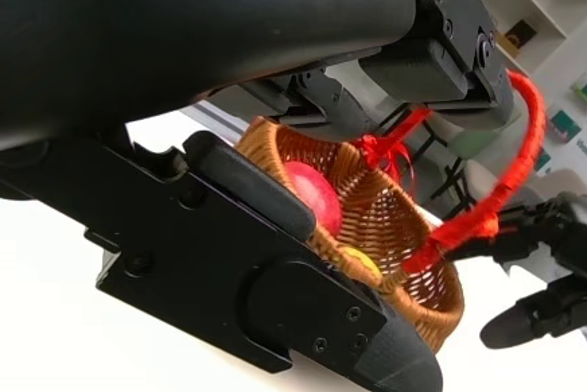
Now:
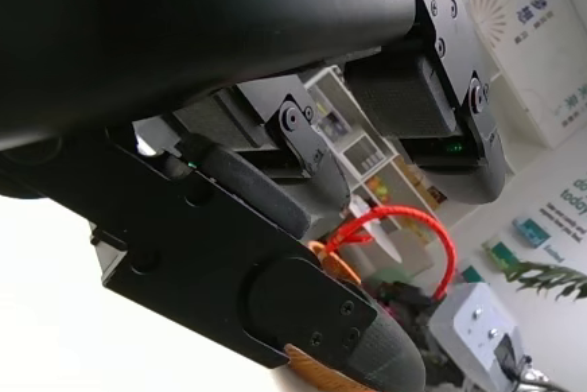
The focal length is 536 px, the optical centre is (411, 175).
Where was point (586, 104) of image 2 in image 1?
out of view
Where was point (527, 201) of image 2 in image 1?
out of view
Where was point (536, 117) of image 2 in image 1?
out of view
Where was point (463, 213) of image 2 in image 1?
[546, 55]
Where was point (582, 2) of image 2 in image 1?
out of view
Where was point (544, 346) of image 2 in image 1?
out of view
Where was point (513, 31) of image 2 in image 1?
out of view
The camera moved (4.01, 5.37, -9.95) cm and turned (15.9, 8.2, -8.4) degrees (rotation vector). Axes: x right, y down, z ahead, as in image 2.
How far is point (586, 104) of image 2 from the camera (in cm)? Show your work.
In image 1: out of view, so can't triangulate
Estimated depth: about 406.6 cm
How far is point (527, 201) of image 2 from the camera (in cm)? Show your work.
In image 1: out of view, so can't triangulate
Estimated depth: about 387.1 cm
